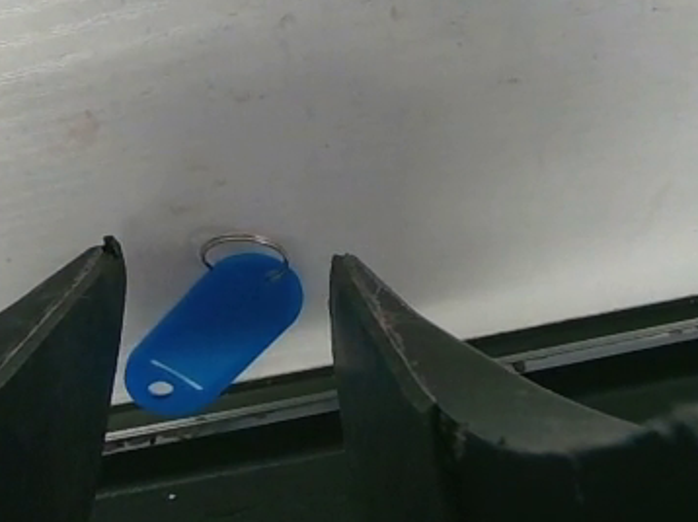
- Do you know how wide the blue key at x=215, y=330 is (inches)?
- roughly 0.9 in
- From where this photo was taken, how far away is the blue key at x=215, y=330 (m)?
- It's about 0.167 m away.
